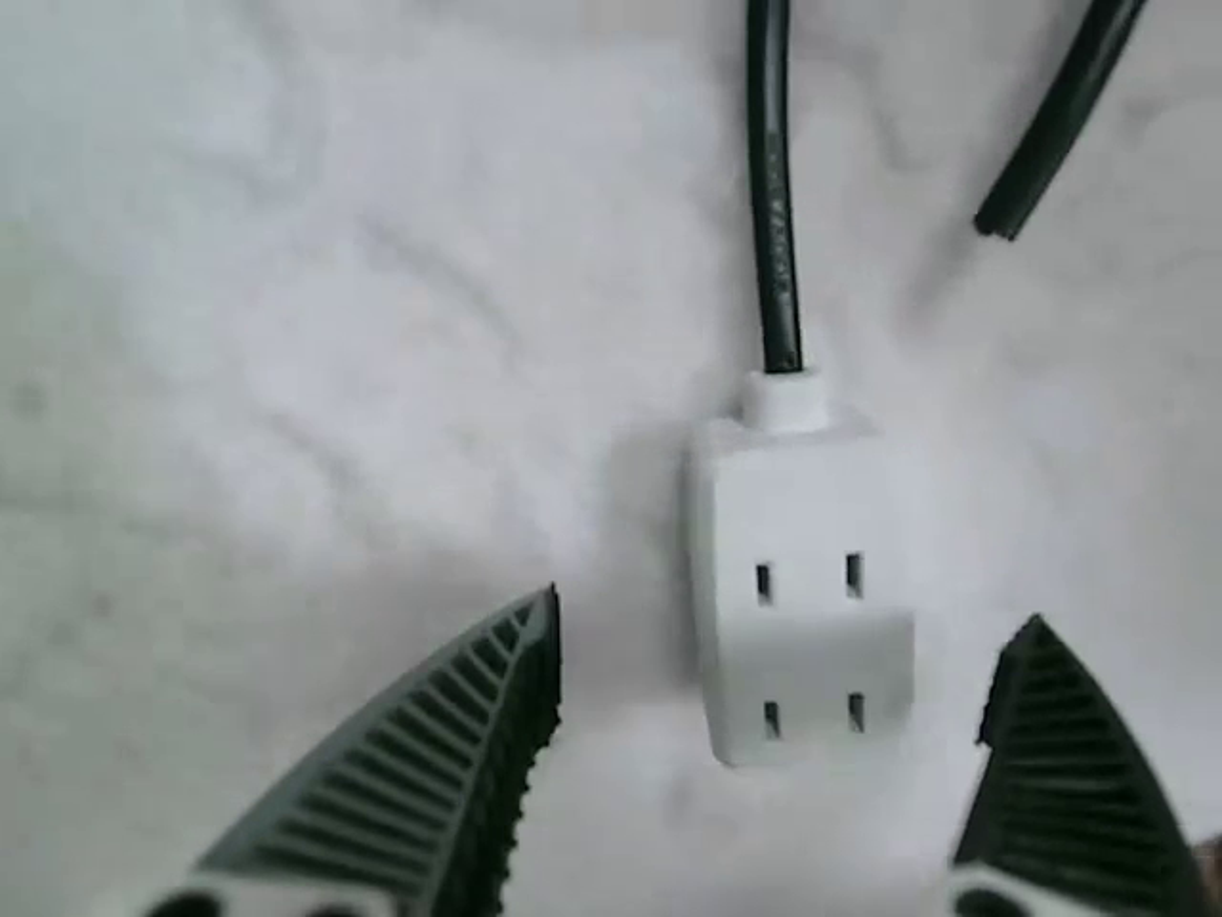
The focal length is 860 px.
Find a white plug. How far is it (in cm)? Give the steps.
Pixel: (804, 621)
Opposite edges: (778, 375), (817, 739)
Size in the image = √((817 − 778)² + (739 − 375)²) = 366 px
True size ≈ 5.2 cm
Distance = focal length × true size / size in the image = 860 × 5.2 / 366 = 12.2 cm
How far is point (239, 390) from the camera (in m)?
0.127
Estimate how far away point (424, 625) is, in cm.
14.2
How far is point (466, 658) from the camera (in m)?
0.104
